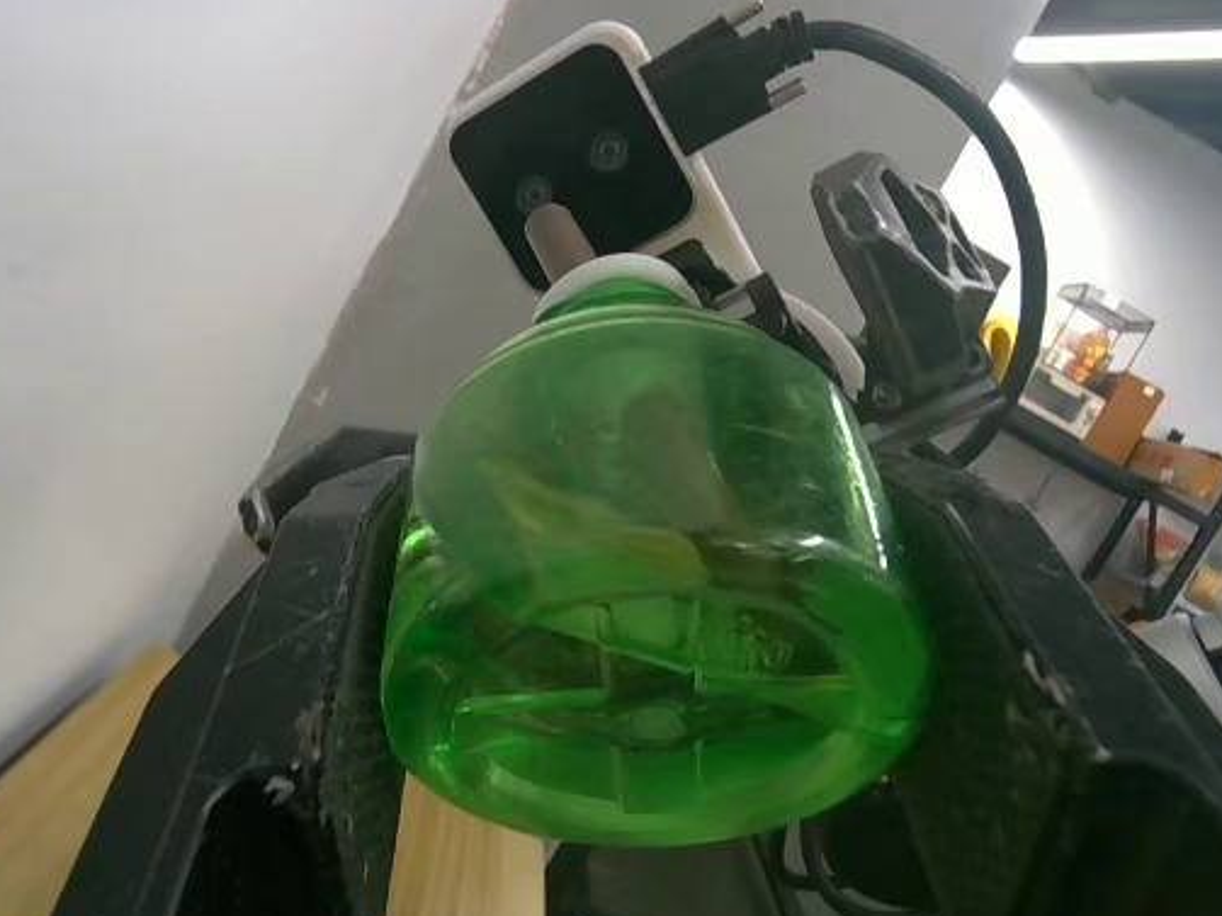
- width of the green bottle in scene: 3.9 centimetres
- the green bottle distance from viewpoint: 7.3 centimetres
